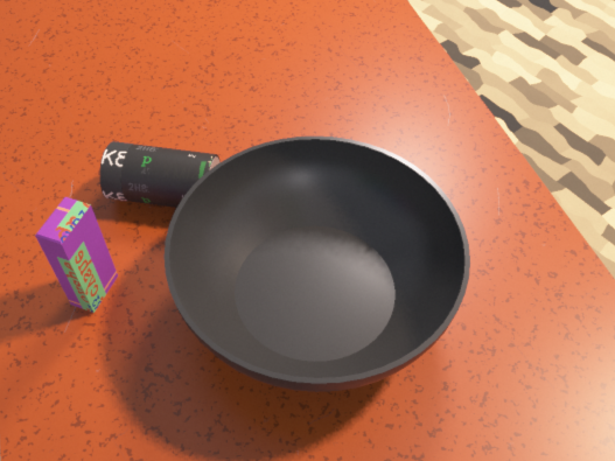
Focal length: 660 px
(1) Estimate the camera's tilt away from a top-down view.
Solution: 38°
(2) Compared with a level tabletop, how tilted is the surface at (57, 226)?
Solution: 0°
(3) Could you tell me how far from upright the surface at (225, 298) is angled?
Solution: 54°
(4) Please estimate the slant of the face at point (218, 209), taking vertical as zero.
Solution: 33°
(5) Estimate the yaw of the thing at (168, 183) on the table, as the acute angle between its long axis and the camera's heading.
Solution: 82°
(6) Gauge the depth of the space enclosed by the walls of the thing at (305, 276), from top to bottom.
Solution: 4.0 cm
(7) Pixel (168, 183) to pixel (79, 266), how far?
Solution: 7.1 cm
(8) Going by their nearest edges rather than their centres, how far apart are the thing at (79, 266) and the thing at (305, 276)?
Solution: 3.5 cm
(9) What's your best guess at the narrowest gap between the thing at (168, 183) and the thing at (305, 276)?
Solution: 1.2 cm
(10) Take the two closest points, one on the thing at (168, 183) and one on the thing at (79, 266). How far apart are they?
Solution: 4.1 cm
